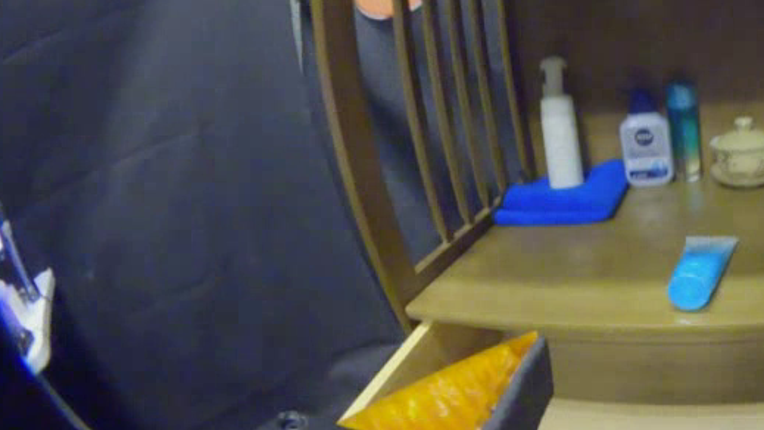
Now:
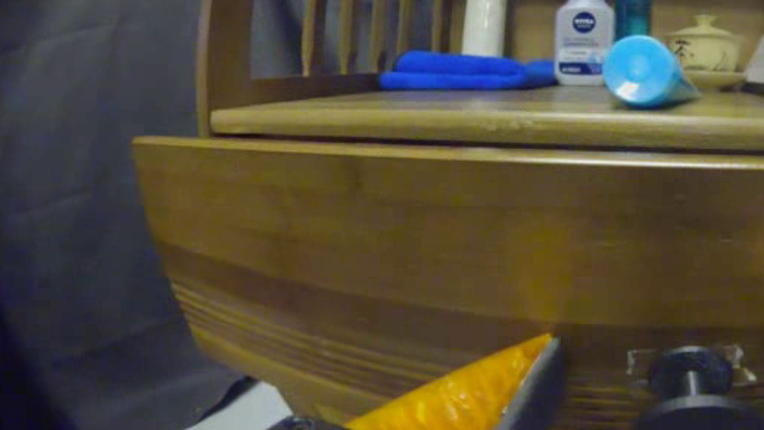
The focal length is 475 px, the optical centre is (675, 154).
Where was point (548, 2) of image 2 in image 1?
[609, 110]
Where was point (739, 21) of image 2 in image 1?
out of view
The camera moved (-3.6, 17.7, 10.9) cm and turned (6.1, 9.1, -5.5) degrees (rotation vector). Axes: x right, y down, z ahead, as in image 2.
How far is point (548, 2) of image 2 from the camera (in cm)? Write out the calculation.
Same point in image 1: (609, 110)
Lens distortion: too large to triangulate
Estimated depth ~ 49.1 cm
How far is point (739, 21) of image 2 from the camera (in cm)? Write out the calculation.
Same point in image 1: out of view, so can't triangulate
Estimated depth ~ 50.6 cm
